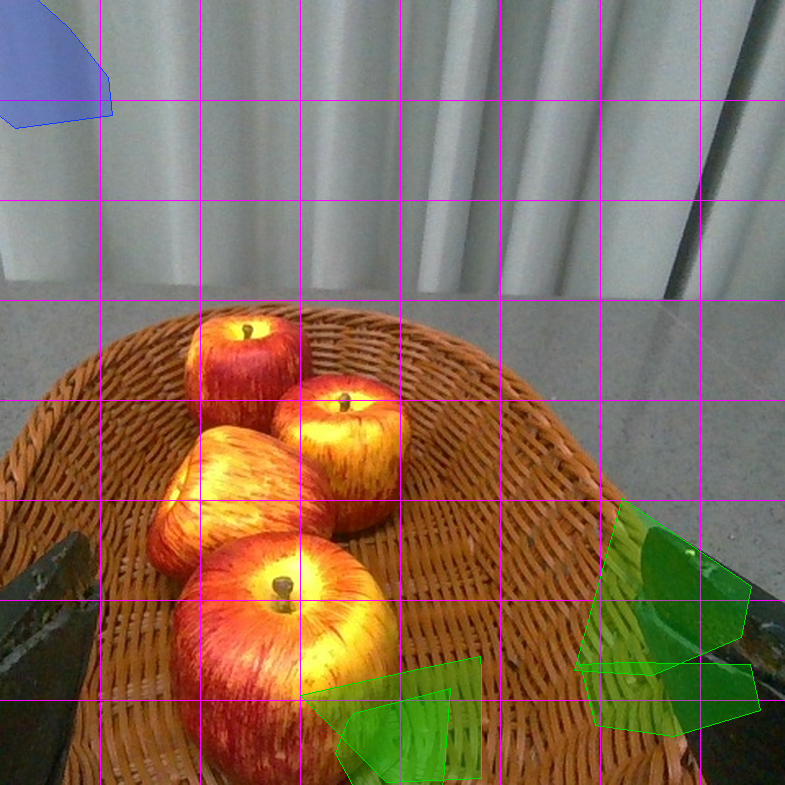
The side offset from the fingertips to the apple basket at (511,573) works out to eight centimetres right.
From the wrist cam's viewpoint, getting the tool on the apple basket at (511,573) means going down.
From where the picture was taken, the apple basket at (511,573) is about twenty-eight centimetres away.
